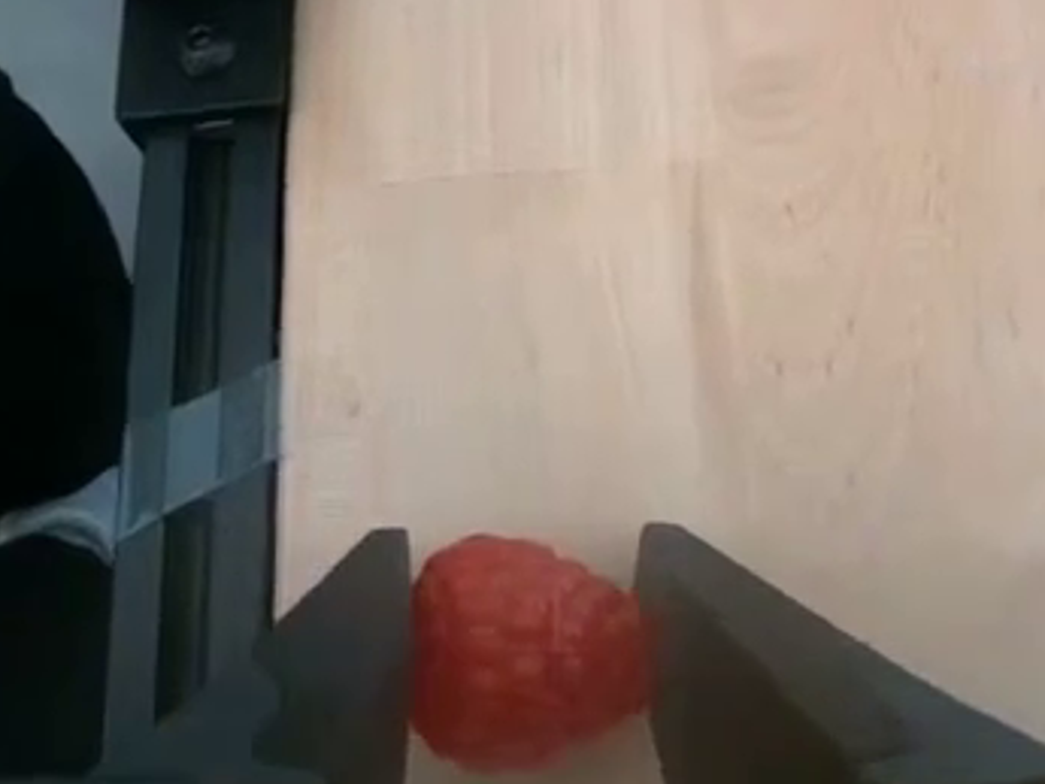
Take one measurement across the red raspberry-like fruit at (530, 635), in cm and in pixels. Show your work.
True size ≈ 2.1 cm
Edge pixels: (530, 540), (530, 770)
Apparent size = 770 − 540 = 230 px
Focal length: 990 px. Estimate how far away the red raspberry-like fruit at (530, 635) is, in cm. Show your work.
Distance from the camera = focal length × true size / apparent size = 990 × 2.1 / 230 = 9.0 cm
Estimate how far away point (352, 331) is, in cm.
11.5
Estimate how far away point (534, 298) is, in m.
0.113
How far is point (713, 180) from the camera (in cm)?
11.5
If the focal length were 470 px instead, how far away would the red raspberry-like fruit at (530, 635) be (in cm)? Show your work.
Distance from the camera = focal length × true size / apparent size = 470 × 2.1 / 230 = 4.3 cm
